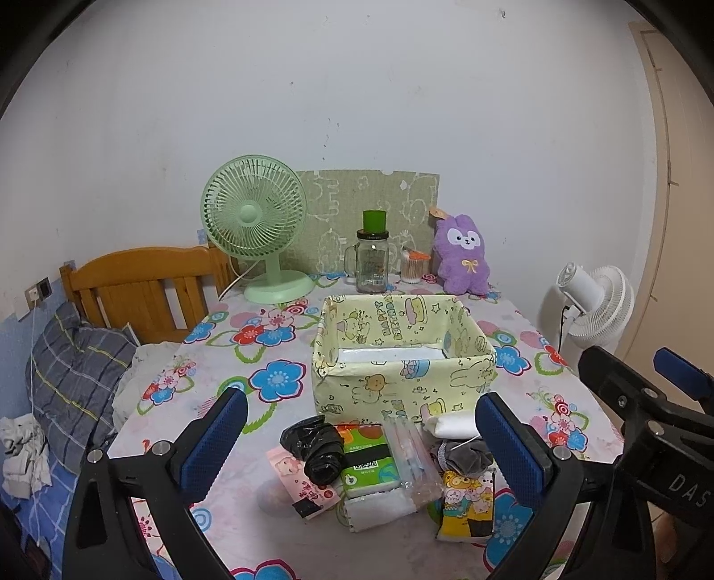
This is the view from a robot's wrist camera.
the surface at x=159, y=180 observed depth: 598 mm
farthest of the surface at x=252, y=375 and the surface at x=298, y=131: the surface at x=298, y=131
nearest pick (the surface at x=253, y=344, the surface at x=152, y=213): the surface at x=253, y=344
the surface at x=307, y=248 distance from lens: 737 mm
